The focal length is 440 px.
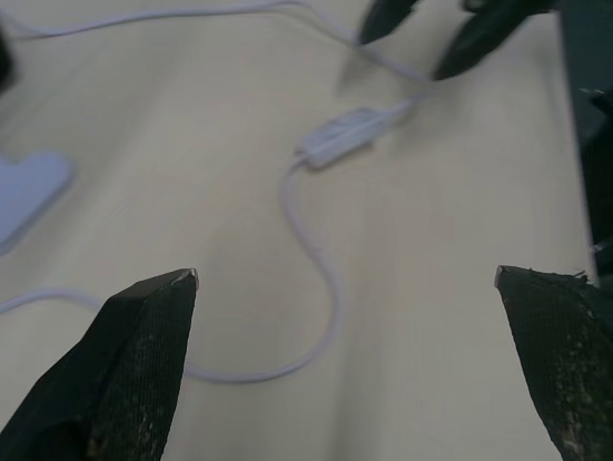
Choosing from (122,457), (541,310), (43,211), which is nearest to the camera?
(122,457)

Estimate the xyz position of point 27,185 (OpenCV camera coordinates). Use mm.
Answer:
(-165, -27, 260)

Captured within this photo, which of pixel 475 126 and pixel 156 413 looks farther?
pixel 475 126

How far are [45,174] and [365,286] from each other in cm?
20.4

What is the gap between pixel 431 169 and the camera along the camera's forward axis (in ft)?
0.959

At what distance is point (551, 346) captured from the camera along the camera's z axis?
0.080 metres

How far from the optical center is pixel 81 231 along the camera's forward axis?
0.254 metres

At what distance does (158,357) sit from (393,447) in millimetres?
150

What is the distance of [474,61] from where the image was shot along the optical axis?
258mm

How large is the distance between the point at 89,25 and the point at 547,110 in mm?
375

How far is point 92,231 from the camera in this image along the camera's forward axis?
0.254 m

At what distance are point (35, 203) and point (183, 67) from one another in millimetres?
156

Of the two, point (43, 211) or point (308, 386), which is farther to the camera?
point (43, 211)

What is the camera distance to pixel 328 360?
0.213m

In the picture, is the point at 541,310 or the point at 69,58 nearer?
the point at 541,310

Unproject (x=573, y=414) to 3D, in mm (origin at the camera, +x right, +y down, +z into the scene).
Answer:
(46, 31, 73)

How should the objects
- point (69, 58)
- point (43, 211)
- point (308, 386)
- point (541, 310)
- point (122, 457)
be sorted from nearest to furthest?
1. point (122, 457)
2. point (541, 310)
3. point (308, 386)
4. point (43, 211)
5. point (69, 58)

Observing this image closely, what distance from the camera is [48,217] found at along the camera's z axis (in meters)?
0.258

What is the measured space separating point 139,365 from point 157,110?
0.916 ft

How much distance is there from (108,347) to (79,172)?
0.248 metres

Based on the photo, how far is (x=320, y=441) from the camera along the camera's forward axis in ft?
0.624

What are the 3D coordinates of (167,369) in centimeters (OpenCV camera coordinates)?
(-2.6, 2.6, 8.1)

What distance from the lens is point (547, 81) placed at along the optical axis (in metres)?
0.355
